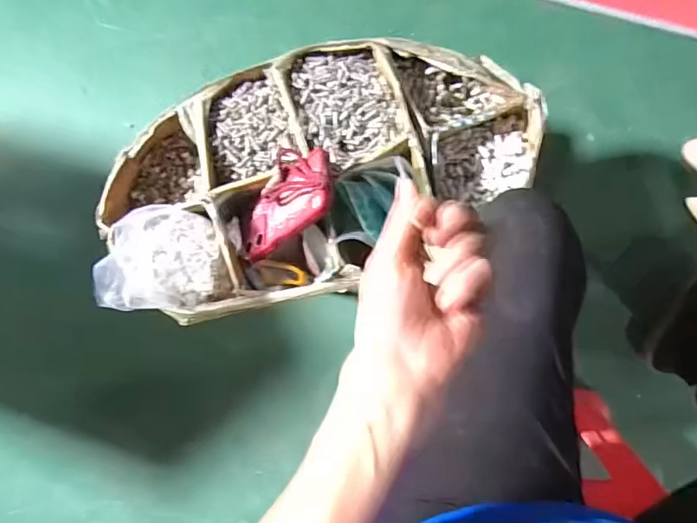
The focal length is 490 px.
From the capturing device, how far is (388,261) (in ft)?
0.92

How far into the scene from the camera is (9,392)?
3.841ft

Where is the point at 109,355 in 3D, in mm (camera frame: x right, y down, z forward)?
(-600, 236, 1218)

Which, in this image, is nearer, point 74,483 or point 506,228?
point 506,228

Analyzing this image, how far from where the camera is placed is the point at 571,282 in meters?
0.46

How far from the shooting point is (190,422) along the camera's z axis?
1204 mm

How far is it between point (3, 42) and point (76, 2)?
21.8 cm

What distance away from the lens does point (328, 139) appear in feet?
1.90

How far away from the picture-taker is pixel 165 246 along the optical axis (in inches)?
23.31

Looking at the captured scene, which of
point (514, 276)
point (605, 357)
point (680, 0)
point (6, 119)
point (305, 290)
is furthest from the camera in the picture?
point (6, 119)

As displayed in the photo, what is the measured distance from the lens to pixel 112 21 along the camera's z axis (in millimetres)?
1219

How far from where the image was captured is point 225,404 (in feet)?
3.94

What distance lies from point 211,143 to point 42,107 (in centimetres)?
86.6

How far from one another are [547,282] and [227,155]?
400mm

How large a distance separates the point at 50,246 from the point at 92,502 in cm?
64.1

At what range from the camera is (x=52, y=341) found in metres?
1.20

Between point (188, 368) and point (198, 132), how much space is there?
0.78 m

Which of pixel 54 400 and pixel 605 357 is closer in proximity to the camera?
pixel 605 357

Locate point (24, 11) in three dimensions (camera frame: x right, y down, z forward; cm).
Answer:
(-83.0, -64.1, 124.5)

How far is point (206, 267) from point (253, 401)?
70.8 cm

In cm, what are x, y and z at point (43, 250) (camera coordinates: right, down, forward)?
(-76.4, -2.7, 121.8)

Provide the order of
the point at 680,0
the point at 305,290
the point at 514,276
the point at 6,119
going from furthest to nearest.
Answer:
the point at 6,119 → the point at 305,290 → the point at 514,276 → the point at 680,0
